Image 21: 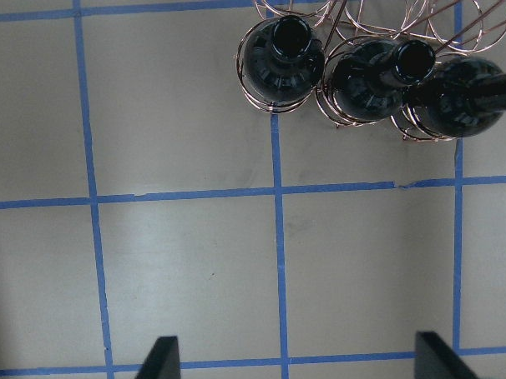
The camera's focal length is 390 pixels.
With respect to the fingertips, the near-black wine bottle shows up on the right side of the frame.
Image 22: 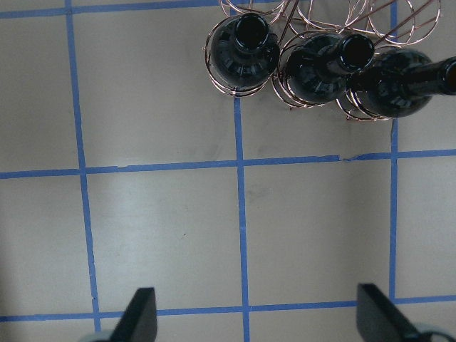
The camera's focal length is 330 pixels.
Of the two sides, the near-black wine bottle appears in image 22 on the right.
